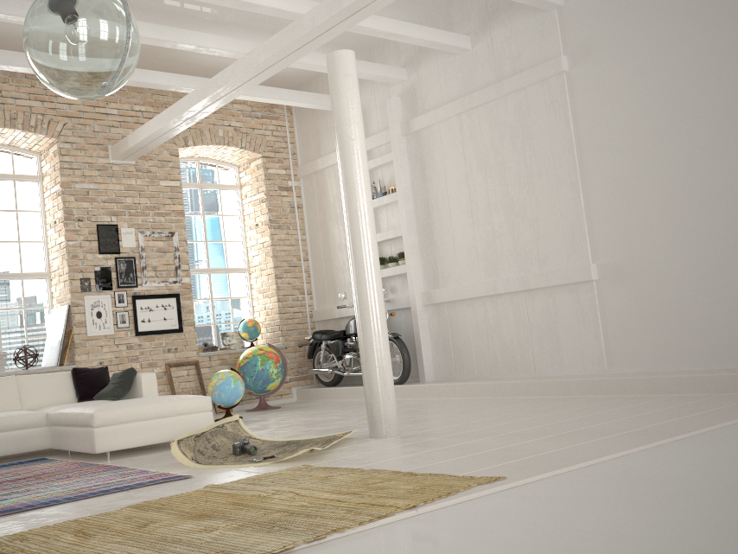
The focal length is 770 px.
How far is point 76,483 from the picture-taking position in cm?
494

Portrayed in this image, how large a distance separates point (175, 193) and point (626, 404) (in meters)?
6.37

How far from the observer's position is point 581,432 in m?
5.42

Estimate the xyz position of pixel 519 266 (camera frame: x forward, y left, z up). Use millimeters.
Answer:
(9134, -1687, 115)

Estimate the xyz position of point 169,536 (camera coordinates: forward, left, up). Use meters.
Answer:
(3.20, 0.85, -1.11)

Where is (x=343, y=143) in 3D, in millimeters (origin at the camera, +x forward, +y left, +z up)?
(6222, 210, 1064)

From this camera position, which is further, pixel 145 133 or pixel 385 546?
pixel 145 133

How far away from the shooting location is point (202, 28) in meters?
9.32

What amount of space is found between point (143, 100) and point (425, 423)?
244 inches

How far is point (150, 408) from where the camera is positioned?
636 centimetres

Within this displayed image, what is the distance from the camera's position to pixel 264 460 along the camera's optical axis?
5309 mm

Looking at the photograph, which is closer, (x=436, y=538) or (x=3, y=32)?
(x=436, y=538)

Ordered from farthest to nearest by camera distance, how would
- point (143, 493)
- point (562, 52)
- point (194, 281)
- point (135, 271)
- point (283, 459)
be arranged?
point (194, 281) > point (135, 271) > point (562, 52) > point (283, 459) > point (143, 493)

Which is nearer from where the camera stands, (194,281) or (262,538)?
(262,538)

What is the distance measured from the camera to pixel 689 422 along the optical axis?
5.50 m

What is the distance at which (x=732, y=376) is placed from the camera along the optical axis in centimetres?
695

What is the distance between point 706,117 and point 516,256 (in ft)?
7.88

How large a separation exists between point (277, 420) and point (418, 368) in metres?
2.37

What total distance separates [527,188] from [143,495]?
19.9ft

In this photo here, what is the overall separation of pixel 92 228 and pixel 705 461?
7636mm

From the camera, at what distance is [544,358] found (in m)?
8.92

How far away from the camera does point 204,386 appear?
33.4 feet

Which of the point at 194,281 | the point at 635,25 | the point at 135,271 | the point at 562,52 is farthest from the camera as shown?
the point at 194,281
